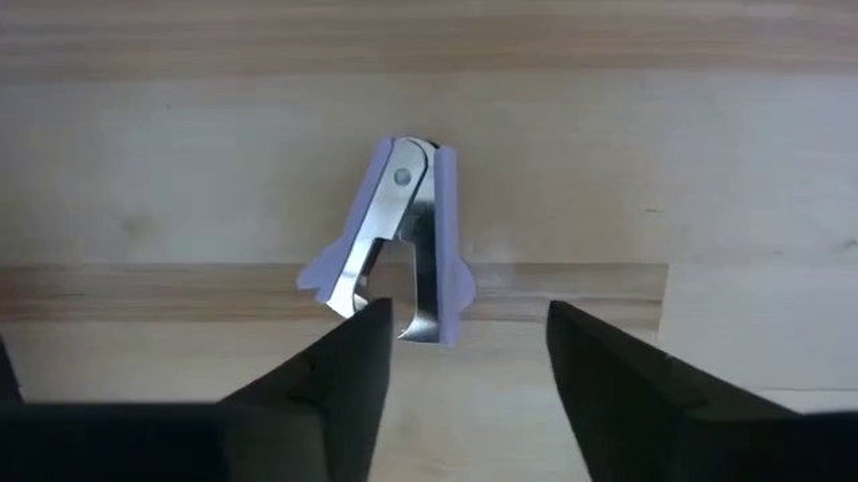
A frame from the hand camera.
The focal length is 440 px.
In the camera picture, the jaws need to travel toward the lilac staple remover at (406, 202) by going up.
The left-right offset of the lilac staple remover at (406, 202) with respect to the end effector is 1.7 centimetres to the left.
The camera is separated from the lilac staple remover at (406, 202) by 11.9 centimetres.
